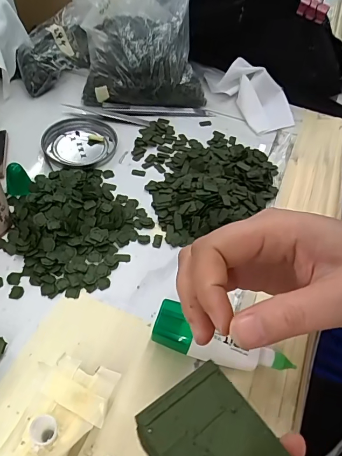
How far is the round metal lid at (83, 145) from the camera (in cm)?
40.9
